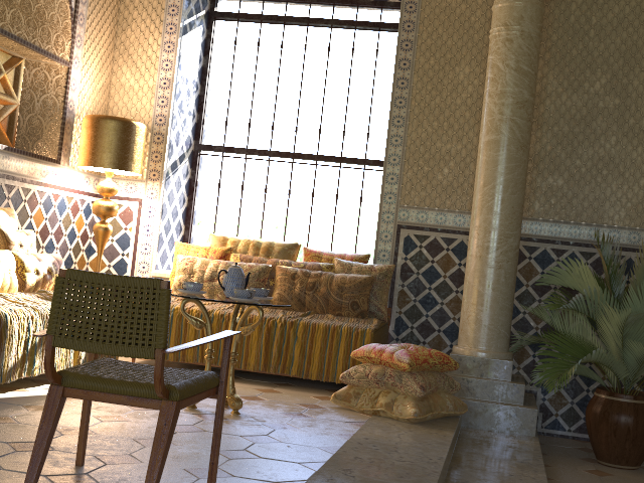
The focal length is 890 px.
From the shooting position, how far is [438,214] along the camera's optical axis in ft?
35.3

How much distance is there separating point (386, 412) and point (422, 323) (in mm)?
2594

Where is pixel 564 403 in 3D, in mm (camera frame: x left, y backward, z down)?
(-2853, -10352, 1905)

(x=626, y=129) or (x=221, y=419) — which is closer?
(x=221, y=419)

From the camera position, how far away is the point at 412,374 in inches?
328

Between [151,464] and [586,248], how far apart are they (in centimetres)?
707

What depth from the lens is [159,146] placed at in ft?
37.8

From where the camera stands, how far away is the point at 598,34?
10.5m

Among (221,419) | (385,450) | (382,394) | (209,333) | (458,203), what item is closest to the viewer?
(221,419)

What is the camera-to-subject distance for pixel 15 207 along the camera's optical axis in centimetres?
984

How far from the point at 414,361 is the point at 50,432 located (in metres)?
4.20

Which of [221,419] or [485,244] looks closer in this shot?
[221,419]

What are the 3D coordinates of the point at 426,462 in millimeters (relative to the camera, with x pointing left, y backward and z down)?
(-770, -6541, 1632)

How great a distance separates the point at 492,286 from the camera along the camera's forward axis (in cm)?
968

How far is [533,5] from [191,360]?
17.9 ft

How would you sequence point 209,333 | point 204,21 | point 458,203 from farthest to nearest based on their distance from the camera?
point 204,21, point 458,203, point 209,333

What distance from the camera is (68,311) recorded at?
4714 millimetres

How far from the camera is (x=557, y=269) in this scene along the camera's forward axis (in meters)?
9.35

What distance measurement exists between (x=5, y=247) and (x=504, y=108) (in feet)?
17.6

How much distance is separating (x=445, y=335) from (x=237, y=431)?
14.0 feet

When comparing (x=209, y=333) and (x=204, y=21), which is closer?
(x=209, y=333)

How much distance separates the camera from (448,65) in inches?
426

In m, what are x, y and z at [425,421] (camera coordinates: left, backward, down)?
(-0.97, -8.36, 1.70)
